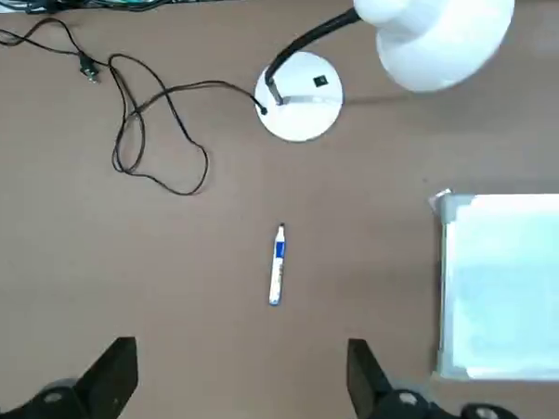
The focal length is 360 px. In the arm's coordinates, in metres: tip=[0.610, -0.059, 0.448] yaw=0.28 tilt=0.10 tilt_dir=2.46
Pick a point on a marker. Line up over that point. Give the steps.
Marker: at (278, 266)
Spot straight below the gripper: (278, 246)
Offset right in the picture: about 0.000 m
Offset up in the picture: about -0.033 m
Picture right, in the arm's axes = (cos(yaw), sin(yaw)) = (cos(0.28), sin(0.28)) = (0.961, 0.276)
Picture up, in the arm's axes = (-sin(yaw), cos(yaw)) = (-0.276, 0.961)
Move = offset right * picture right + offset up * picture up = 0.000 * (0.961, 0.276) + (-0.033) * (-0.276, 0.961) = (0.009, -0.032) m
Goal = tip + move = (0.610, -0.059) + (0.009, -0.032) = (0.619, -0.091) m
Length of the move = sqrt(0.009^2 + (-0.032)^2) = 0.033 m
Already lined up (within 0.02 m)? 0.033 >= 0.02, so no
